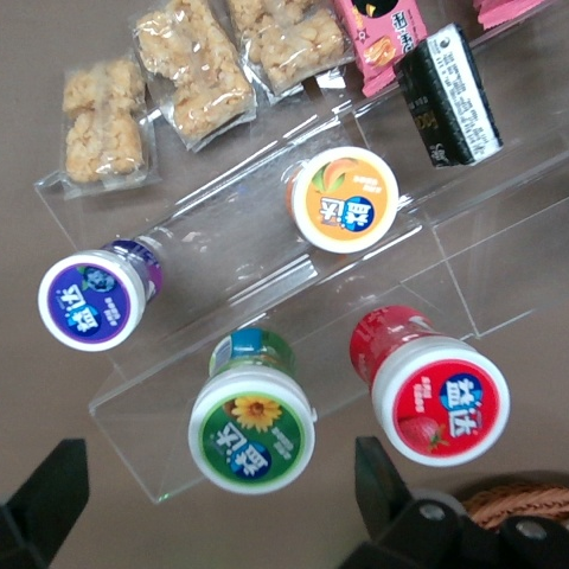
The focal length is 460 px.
Q1. Side offset from my fingertips to the red-lidded bottle at pixel (439, 400)? [cm] Round it.
A1. 9 right

Q2. Measure the gap from the fingertips to the green gum at pixel (251, 428). [cm] Round it.
A2. 4

